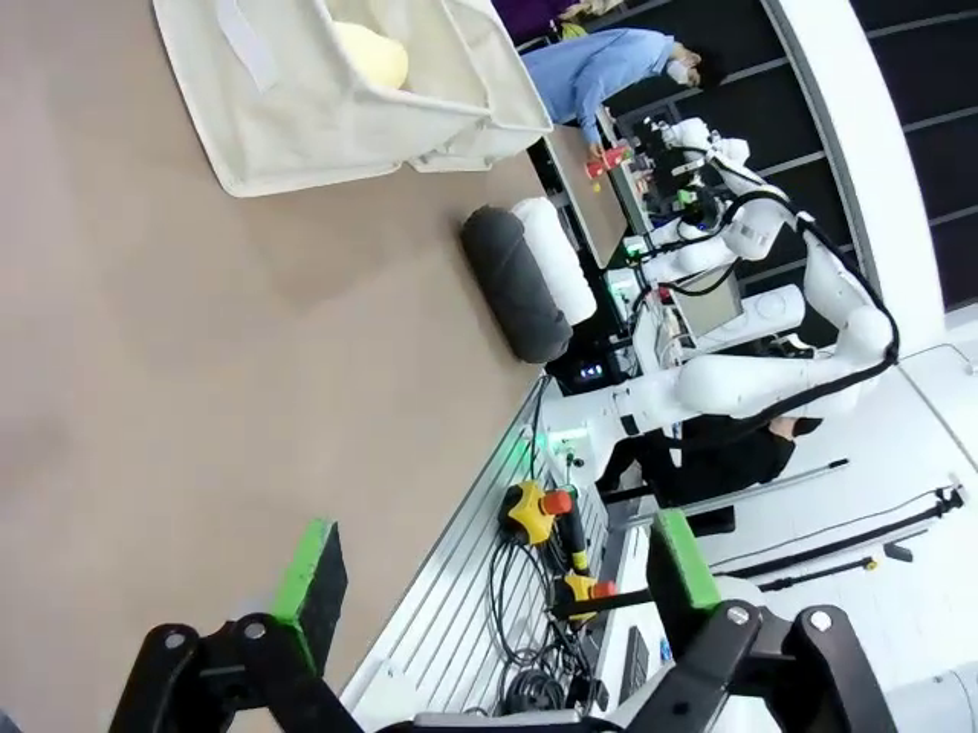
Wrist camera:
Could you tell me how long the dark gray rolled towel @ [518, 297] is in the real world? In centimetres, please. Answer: approx. 21.1 centimeters
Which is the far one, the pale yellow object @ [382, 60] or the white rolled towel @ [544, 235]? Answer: the white rolled towel
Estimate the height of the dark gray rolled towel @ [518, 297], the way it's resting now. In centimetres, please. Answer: approx. 6.7 centimeters
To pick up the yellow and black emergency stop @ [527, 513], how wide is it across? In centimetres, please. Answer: approx. 8.9 centimeters
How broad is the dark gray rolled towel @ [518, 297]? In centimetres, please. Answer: approx. 7.3 centimeters
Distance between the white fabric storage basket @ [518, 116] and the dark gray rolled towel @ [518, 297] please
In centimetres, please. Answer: approx. 33.8 centimeters
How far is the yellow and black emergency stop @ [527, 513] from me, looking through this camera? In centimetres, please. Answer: approx. 84.6 centimeters
